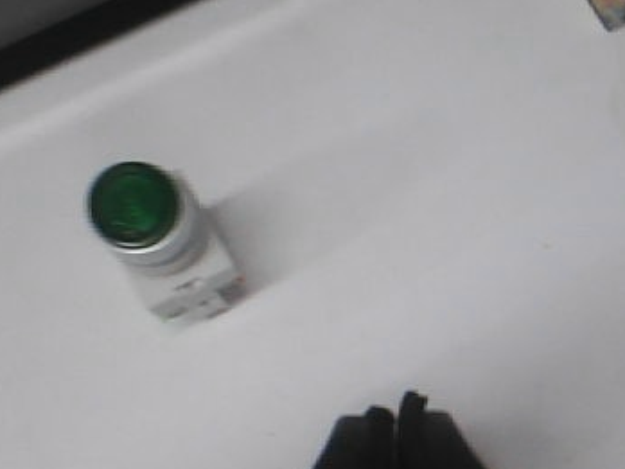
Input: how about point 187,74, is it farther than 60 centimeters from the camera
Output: No
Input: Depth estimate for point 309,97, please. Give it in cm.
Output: 33.8
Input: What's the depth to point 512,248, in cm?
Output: 31.5
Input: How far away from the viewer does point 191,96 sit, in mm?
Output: 339
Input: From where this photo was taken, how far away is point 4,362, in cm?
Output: 31.1
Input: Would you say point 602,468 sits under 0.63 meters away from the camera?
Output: Yes
